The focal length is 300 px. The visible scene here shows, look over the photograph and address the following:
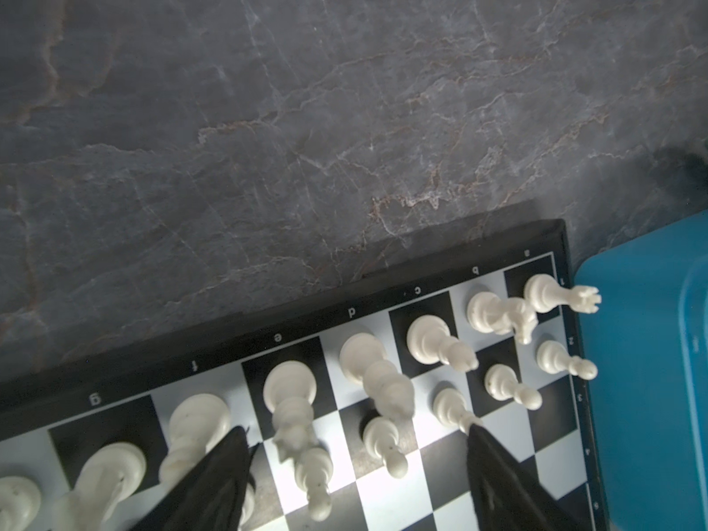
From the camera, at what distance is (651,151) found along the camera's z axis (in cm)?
19.2

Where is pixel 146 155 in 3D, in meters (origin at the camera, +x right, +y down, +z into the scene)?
(-0.082, -0.040, 0.120)

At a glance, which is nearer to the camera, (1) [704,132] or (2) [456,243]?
(2) [456,243]

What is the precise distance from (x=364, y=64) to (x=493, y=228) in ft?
0.335

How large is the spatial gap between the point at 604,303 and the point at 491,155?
0.096m

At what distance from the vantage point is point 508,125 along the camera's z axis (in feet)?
0.534

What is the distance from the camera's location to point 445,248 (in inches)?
6.09

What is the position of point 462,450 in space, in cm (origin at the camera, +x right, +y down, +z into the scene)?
(5.3, 8.4, 14.2)

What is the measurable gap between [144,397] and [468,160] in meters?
0.174

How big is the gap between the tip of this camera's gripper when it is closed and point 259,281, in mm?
74

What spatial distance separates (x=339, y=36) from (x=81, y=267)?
0.461 ft

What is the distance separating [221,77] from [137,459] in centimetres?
13.9

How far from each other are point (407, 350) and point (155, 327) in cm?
10.6

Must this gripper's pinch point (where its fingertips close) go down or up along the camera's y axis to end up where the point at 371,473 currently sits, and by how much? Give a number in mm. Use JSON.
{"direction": "down", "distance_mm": 34}

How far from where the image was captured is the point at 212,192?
4.97 inches

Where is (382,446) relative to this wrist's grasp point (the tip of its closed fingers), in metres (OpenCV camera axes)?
(0.010, 0.017, 0.027)

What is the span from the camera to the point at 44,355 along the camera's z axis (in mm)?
113

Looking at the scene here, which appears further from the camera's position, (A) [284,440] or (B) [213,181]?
(B) [213,181]

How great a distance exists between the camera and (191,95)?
0.123 m

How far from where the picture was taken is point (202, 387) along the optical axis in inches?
4.37

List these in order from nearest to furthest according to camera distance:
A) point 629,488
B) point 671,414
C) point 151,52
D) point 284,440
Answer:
point 284,440, point 151,52, point 671,414, point 629,488

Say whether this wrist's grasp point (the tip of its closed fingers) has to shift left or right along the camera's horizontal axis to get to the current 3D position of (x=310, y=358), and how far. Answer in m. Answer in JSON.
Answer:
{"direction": "left", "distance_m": 0.019}

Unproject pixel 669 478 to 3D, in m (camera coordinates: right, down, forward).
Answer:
(0.163, 0.103, 0.148)

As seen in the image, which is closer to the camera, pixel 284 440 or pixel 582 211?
pixel 284 440

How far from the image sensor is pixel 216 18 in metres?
0.125

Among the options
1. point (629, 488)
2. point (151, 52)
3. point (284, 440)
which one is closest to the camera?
point (284, 440)

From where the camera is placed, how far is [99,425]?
104mm
